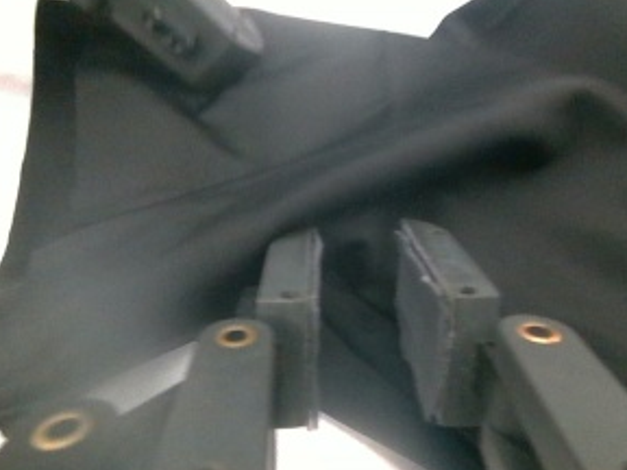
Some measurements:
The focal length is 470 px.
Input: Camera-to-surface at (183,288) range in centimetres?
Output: 10.8
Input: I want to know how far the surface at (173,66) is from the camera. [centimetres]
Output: 14.1
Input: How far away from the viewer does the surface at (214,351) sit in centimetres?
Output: 6.5
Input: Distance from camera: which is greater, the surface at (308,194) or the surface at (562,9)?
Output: surface at (562,9)
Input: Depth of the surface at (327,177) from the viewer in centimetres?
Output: 12.0
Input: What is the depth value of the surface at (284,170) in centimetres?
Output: 13.2
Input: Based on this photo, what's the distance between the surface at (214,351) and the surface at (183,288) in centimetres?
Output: 4.6
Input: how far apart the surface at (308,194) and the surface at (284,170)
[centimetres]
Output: 2.0
